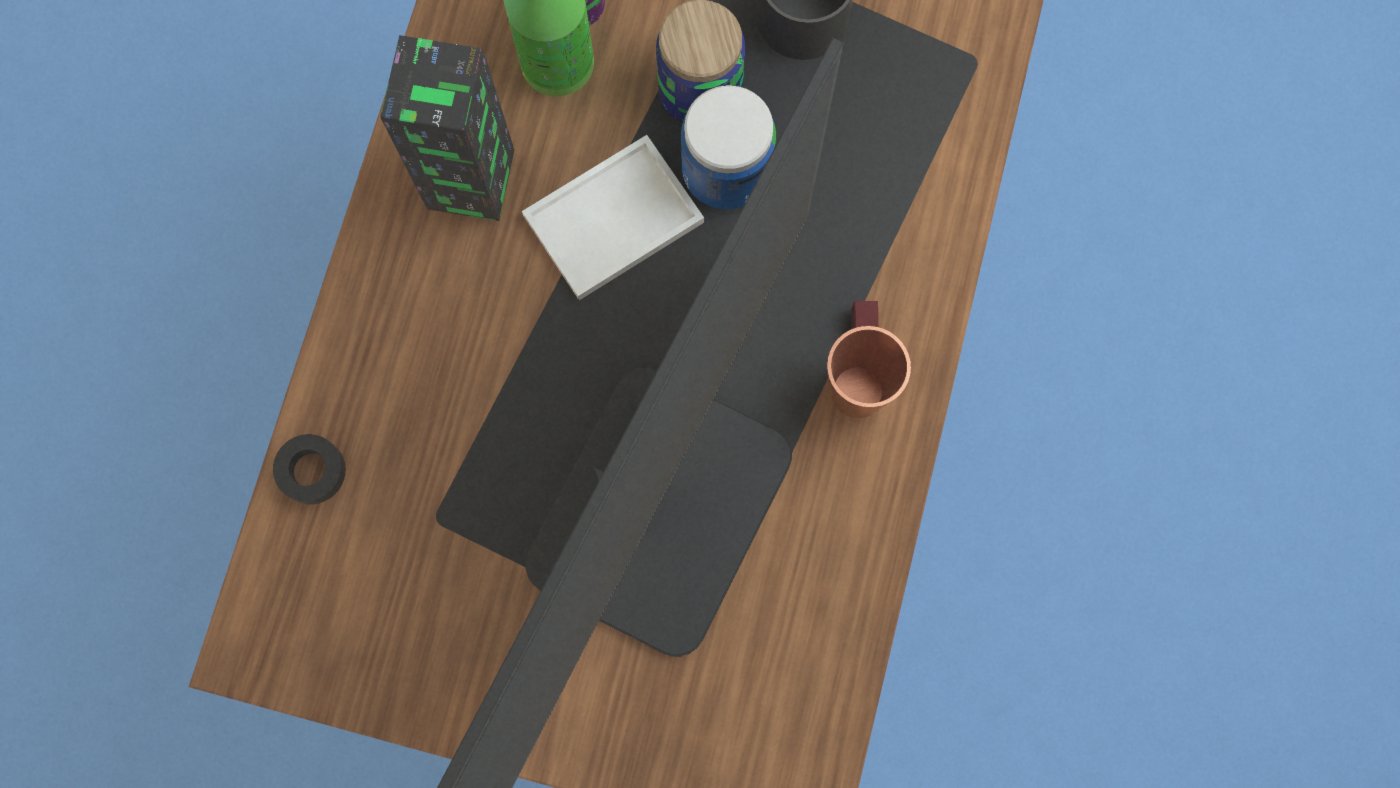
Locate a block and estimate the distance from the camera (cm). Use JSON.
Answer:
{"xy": [864, 314], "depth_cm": 137.7}

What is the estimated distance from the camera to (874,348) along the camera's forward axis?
1343 millimetres

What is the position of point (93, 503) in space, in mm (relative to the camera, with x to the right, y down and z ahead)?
(-832, 150, 2130)

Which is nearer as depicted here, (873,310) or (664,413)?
(664,413)

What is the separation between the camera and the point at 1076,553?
83.27 inches

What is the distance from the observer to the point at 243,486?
2.135 m

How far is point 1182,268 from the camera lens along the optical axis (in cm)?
220.4

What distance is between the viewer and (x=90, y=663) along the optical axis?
81.99 inches

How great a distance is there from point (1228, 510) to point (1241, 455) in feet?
0.263

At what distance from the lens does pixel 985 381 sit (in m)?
2.168

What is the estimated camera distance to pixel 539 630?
37.20 inches

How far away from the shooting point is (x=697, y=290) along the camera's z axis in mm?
1413

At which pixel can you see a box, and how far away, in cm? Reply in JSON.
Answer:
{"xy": [449, 126], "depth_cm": 121.7}

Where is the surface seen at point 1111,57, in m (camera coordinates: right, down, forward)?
(0.603, -0.493, 2.275)

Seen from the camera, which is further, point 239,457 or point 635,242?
point 239,457

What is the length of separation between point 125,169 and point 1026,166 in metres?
1.299

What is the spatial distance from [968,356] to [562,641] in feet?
3.962

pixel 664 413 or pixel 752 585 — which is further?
pixel 752 585

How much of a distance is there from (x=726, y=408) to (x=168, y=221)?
1.179 meters
